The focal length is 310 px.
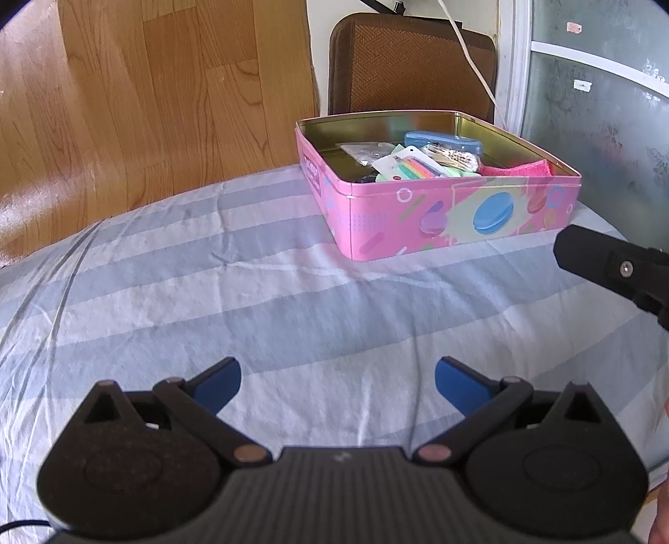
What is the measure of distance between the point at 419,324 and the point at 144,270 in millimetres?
270

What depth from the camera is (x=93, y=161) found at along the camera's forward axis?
36.5 centimetres

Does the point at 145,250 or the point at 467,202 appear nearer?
the point at 467,202

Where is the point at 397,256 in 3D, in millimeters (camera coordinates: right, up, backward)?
(46, 27, -273)

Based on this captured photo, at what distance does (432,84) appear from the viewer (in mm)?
475

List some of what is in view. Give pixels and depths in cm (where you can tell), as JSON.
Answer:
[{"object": "pink tin", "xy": [439, 218], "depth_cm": 25.7}, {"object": "blue case", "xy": [445, 140]}, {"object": "pink cloth", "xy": [519, 168], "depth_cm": 38.3}, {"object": "bed", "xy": [208, 293], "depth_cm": 25.0}]

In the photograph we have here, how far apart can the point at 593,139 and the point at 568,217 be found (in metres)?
0.24

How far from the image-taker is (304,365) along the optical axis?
0.659 ft

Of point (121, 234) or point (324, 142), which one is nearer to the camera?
point (121, 234)

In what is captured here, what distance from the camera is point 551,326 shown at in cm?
20.7

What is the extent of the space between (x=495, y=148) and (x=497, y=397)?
0.48 metres

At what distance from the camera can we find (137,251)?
29.7cm

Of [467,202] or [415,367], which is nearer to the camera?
[415,367]

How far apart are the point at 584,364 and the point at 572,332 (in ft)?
0.10

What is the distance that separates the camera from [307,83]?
440 millimetres

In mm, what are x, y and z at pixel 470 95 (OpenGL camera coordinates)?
(251, 382, -502)

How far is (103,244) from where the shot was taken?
318 millimetres

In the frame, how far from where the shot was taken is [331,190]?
10.16 inches
